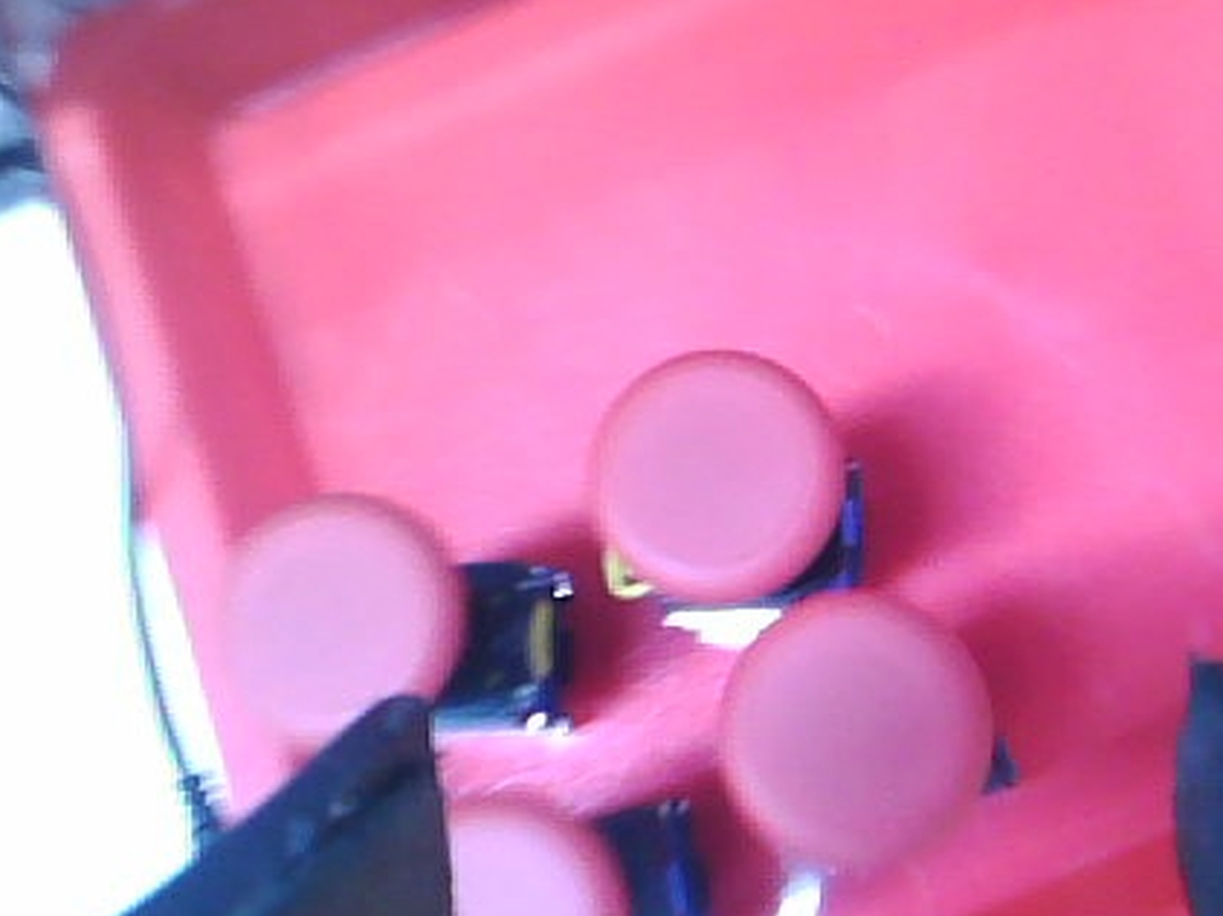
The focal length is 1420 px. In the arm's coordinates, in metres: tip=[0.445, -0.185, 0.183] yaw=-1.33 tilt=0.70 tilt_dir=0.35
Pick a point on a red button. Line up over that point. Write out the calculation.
Red button: at (853, 711)
Going straight down, the gripper lands at: (889, 837)
Gap right in the picture ≈ -0.004 m
Gap up in the picture ≈ 0.016 m
Picture right, in the arm's axes = (cos(yaw), sin(yaw)) = (cos(-1.33), sin(-1.33)) = (0.238, -0.971)
Picture up, in the arm's axes = (-sin(yaw), cos(yaw)) = (0.971, 0.238)
Move = gap right × picture right + gap up × picture up = -0.004 × (0.238, -0.971) + 0.016 × (0.971, 0.238) = (0.015, 0.008) m
Target = tip + move = (0.445, -0.185) + (0.015, 0.008) = (0.460, -0.177) m
Length of the move = √(0.015² + 0.008²) = 0.017 m
Already lined up (within 0.02 m)? 0.017 < 0.02, so yes
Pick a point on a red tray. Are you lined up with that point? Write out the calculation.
Red tray: at (1201, 131)
Going straight down, the gripper lands at: (889, 837)
Gap right in the picture ≈ 0.066 m
Gap up in the picture ≈ 0.139 m
Picture right, in the arm's axes = (cos(yaw), sin(yaw)) = (cos(-1.33), sin(-1.33)) = (0.238, -0.971)
Picture up, in the arm's axes = (-sin(yaw), cos(yaw)) = (0.971, 0.238)
Move = gap right × picture right + gap up × picture up = 0.066 × (0.238, -0.971) + 0.139 × (0.971, 0.238) = (0.151, -0.031) m
Target = tip + move = (0.445, -0.185) + (0.151, -0.031) = (0.596, -0.216) m
Length of the move = √(0.151² + (-0.031)²) = 0.154 m
Lined up (within 0.02 m)? 0.154 ≥ 0.02, so no
